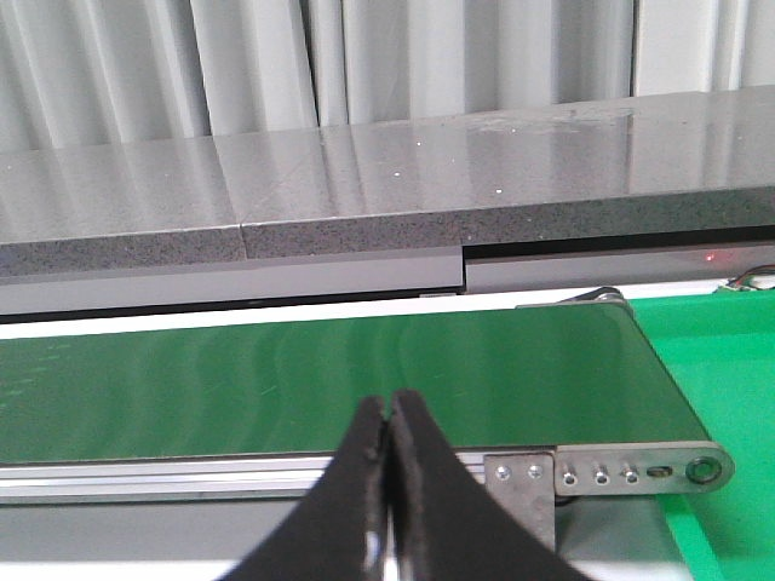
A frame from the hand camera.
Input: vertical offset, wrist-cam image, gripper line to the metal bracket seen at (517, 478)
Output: Down by 128 millimetres
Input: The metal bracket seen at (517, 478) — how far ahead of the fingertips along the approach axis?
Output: About 146 millimetres
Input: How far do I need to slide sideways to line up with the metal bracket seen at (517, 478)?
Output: Right by 62 millimetres
